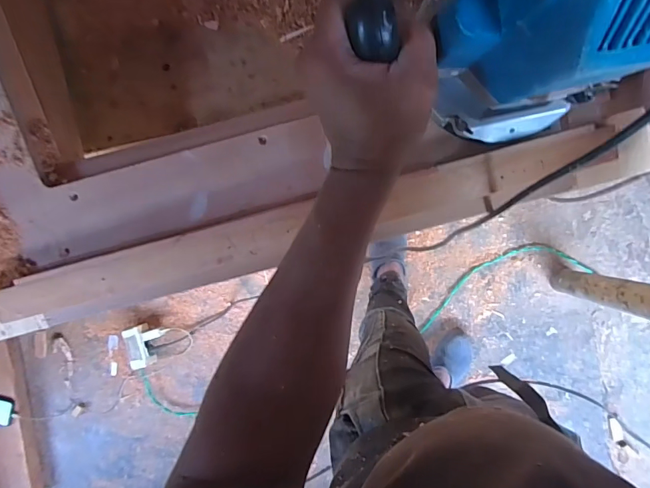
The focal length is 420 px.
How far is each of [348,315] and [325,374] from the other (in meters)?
0.045

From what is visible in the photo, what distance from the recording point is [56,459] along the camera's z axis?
4.890 feet

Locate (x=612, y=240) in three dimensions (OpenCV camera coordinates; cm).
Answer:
(86.4, -1.1, 117.3)

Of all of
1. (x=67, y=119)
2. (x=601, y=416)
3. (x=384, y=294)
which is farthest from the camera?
(x=601, y=416)

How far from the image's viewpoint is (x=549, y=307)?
120.5 centimetres

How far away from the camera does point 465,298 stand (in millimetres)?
1243

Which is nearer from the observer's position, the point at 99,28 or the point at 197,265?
the point at 197,265

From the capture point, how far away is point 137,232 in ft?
1.424

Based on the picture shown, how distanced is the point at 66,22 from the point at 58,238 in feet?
0.810

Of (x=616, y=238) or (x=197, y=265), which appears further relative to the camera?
(x=616, y=238)

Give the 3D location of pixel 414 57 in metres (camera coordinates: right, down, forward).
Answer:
(0.055, -0.114, 0.252)

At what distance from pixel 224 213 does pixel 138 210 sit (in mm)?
86

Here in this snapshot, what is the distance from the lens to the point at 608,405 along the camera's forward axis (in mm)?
1202

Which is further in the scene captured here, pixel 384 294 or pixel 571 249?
pixel 571 249

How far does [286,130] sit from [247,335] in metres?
0.200

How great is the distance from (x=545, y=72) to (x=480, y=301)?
3.671 feet

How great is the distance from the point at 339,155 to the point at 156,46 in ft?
1.035

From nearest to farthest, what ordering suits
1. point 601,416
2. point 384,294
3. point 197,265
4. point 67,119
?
point 197,265
point 67,119
point 384,294
point 601,416

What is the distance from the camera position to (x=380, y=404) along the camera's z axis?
52.5 cm

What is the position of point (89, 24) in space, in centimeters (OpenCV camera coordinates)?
(-25.7, -24.2, 49.2)

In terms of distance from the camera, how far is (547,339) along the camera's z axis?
1.210 m

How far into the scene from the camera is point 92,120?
49.7 cm

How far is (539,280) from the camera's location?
1.208 m
